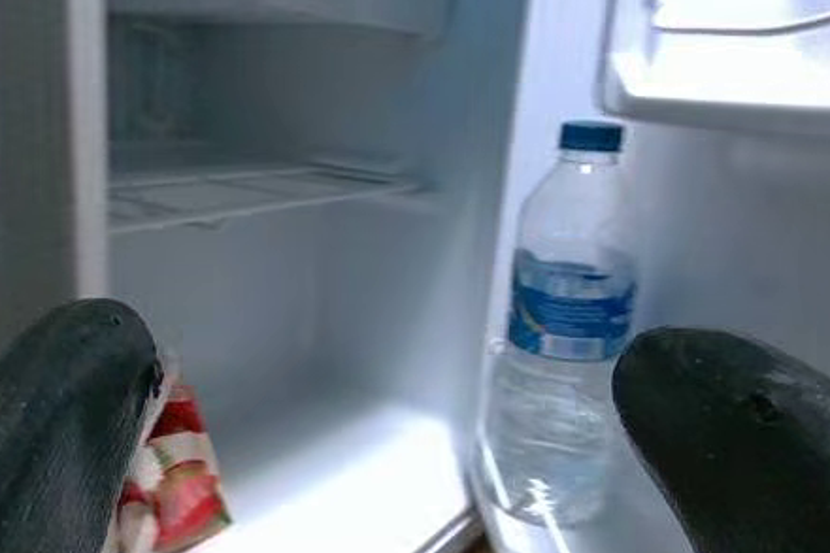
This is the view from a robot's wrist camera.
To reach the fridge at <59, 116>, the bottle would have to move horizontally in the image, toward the left.
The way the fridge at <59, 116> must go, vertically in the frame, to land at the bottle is down.
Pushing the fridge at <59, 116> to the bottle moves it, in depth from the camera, farther
